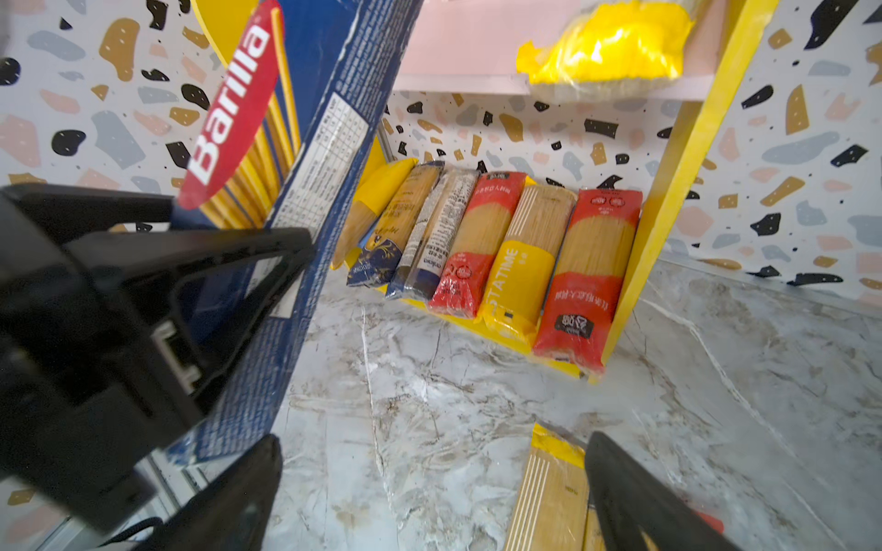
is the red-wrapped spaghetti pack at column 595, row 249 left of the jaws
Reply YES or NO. NO.
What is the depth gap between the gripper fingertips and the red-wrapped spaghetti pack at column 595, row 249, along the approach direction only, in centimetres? Roughly 30.8 centimetres.
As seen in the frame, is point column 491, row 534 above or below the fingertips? Below.
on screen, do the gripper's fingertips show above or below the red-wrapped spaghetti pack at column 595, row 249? Below.
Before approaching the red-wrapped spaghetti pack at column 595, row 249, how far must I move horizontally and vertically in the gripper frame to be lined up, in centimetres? Right: 21.4 centimetres, down: 7.0 centimetres.
